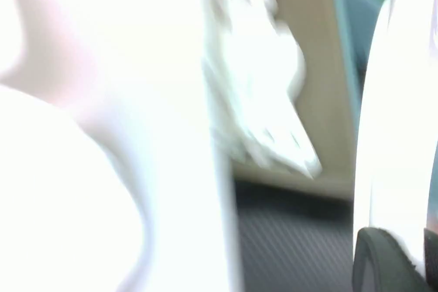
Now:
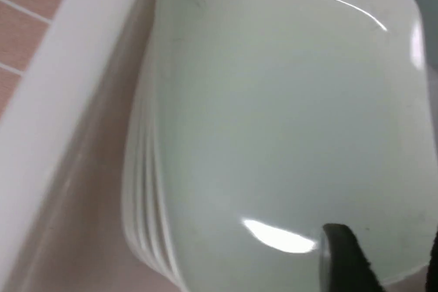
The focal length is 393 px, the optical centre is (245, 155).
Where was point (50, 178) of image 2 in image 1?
out of view
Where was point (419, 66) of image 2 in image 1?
out of view
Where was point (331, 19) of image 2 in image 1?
out of view
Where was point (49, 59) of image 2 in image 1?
out of view
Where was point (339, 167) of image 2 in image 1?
out of view
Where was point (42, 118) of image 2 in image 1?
out of view
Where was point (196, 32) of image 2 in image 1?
out of view
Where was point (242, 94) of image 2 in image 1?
out of view
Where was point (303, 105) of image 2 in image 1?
out of view
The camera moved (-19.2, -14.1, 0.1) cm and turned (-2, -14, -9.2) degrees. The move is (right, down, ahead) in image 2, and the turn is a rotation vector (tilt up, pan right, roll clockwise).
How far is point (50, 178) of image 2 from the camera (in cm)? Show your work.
Same point in image 1: out of view, so can't triangulate
Depth ~ 22.5 cm
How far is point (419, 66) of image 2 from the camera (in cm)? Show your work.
Same point in image 1: out of view, so can't triangulate
Depth ~ 32.6 cm
